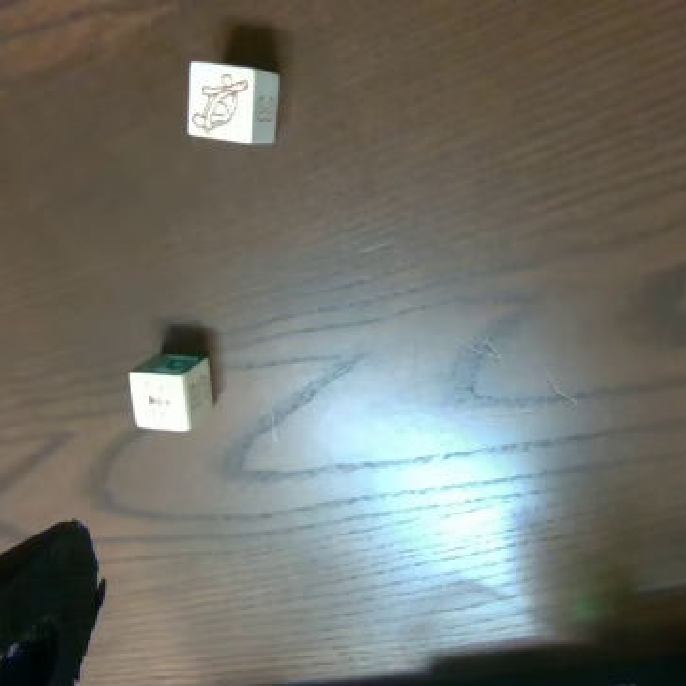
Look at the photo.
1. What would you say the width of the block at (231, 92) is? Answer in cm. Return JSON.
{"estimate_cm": 4}
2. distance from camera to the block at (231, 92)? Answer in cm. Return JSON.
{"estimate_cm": 26}
